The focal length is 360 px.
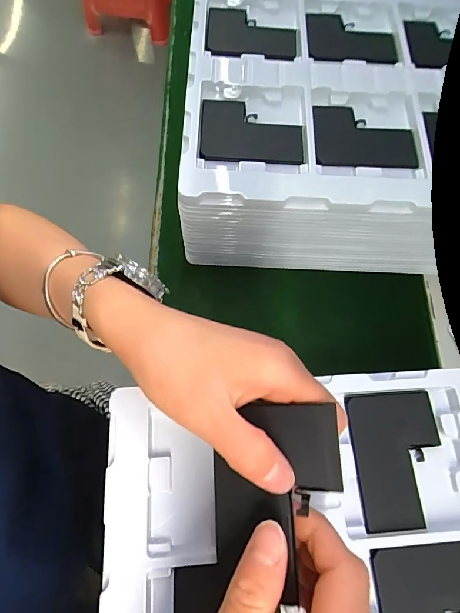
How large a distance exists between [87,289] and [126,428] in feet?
0.334

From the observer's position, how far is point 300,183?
297 mm

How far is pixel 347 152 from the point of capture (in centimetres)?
32.0

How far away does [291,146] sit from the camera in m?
0.316

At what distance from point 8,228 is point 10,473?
184mm

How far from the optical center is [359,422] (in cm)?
27.3

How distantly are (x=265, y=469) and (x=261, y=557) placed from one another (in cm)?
3.5

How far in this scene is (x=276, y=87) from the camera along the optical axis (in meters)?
0.335

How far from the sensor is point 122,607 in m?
0.220

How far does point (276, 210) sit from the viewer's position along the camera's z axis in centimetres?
30.1

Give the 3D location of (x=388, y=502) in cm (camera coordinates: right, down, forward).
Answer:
(11.2, 13.8, 25.7)

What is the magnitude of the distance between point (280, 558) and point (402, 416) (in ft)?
0.532

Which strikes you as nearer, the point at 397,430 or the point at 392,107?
the point at 397,430

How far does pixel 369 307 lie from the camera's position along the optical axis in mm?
435

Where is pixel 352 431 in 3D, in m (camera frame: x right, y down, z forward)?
(0.091, 0.093, 0.271)

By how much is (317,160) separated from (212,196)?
0.098 metres

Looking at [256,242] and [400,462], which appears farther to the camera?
[256,242]

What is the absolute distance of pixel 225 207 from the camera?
0.300m

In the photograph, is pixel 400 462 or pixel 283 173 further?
pixel 283 173

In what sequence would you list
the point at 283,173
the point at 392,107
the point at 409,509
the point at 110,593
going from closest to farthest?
the point at 110,593 < the point at 409,509 < the point at 283,173 < the point at 392,107

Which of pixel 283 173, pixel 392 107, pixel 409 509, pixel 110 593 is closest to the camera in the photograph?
pixel 110 593

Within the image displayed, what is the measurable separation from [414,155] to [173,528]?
0.356 m

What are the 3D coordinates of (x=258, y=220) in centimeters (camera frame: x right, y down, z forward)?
(2.5, -7.5, 31.6)
